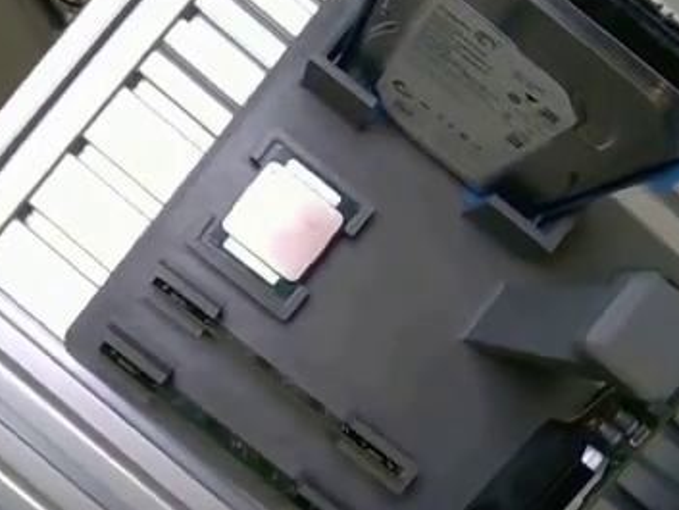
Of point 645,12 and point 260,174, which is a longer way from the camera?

point 260,174

